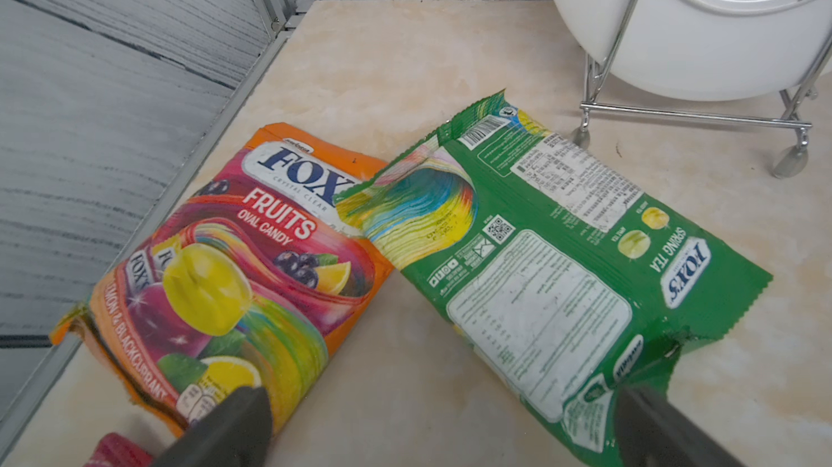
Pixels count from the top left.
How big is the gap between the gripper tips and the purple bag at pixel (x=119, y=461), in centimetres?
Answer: 14.7 centimetres
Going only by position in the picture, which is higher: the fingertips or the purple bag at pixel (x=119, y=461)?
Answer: the fingertips
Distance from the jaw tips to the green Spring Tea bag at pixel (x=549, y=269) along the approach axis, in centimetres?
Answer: 7.7 centimetres
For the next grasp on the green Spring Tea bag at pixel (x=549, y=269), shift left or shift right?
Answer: right
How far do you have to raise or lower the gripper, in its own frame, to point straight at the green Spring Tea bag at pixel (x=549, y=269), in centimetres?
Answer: 2.4 centimetres down
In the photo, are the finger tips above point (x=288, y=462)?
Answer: yes
